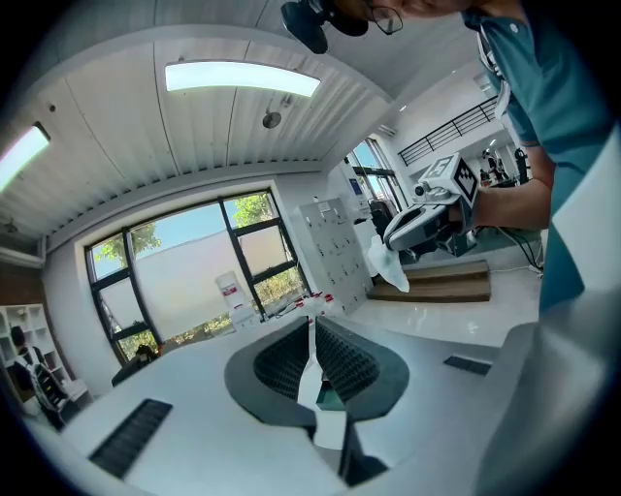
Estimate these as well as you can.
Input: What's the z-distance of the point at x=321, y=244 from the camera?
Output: 2481 millimetres
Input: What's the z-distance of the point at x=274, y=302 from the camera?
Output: 2710 millimetres
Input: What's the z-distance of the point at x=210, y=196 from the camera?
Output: 2311 millimetres
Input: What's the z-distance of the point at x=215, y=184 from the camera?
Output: 2213 millimetres
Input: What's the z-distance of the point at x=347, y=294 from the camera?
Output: 2555 millimetres
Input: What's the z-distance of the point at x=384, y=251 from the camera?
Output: 212 millimetres
